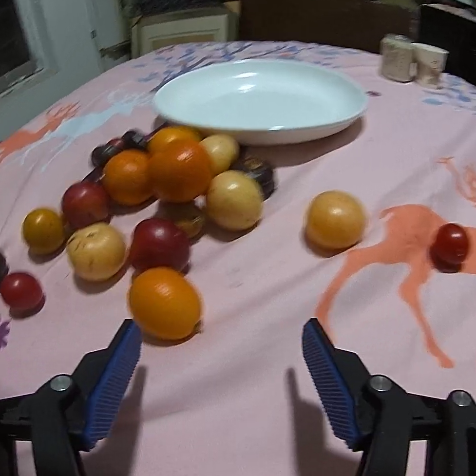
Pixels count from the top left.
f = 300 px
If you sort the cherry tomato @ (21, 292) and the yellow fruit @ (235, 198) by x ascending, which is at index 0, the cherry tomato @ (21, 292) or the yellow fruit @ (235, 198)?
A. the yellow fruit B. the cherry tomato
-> B
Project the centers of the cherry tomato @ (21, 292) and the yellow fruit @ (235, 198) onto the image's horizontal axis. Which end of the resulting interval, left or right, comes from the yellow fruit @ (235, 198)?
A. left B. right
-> B
